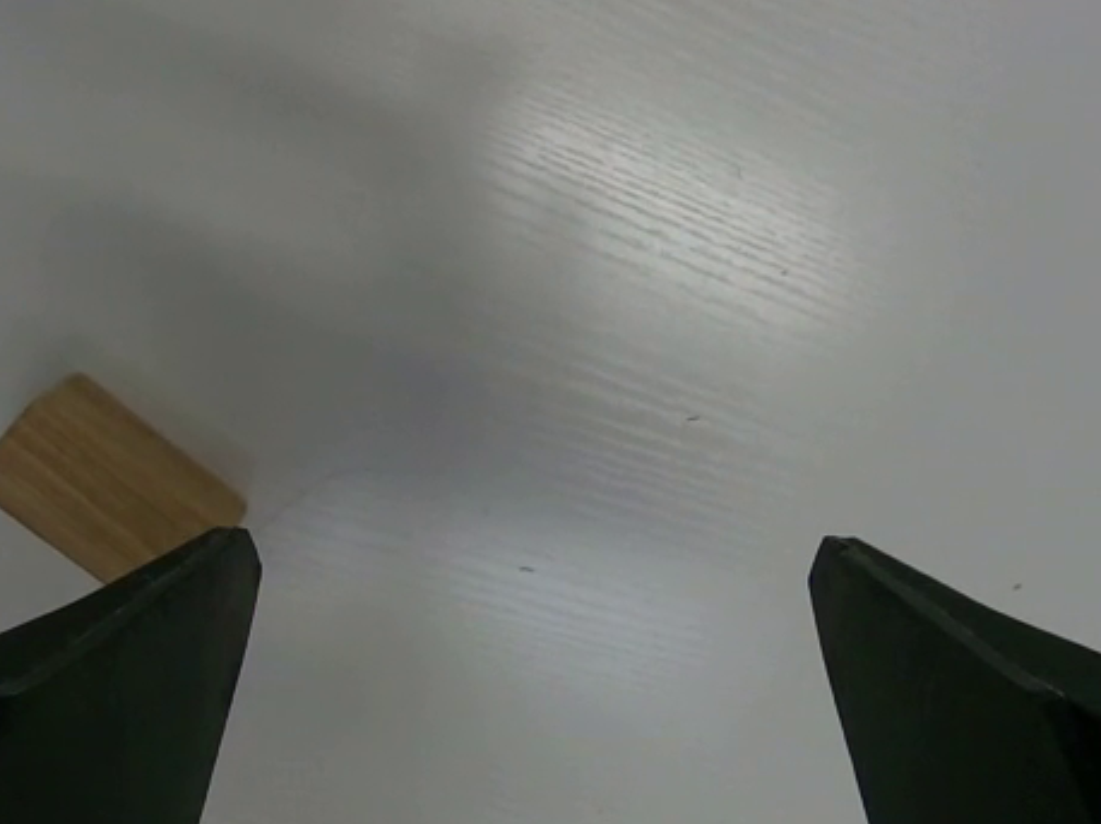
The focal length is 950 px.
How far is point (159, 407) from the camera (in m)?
0.259
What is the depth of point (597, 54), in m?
0.243
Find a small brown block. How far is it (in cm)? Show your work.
Location: (80, 469)
Opposite edges: (63, 551), (156, 432)
Size in pixels = √((156 - 63)² + (551 - 432)²) = 151 px
Actual size ≈ 3.8 cm
Depth = focal length · actual size / size in pixels = 950 · 3.8 / 151 = 23.9 cm
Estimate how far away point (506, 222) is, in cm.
25.3
